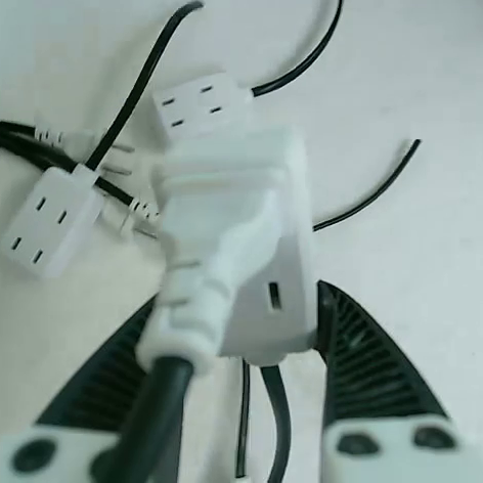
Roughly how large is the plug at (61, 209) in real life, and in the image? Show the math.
Actual span ≈ 5.7 cm
Edge pixels: (24, 267), (88, 169)
Apparent span = sqrt((88 - 24)^2 + (267 - 169)^2) = 117 px
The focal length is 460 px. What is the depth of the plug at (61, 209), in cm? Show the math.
Distance = focal length * actual span / apparent span = 460 * 5.7 / 117 = 22.4 cm
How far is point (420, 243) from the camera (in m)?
0.28
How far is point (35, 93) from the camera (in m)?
0.24
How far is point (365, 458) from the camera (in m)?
0.07
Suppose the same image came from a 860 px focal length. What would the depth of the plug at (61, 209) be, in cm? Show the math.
Distance = focal length * actual span / apparent span = 860 * 5.7 / 117 = 41.9 cm
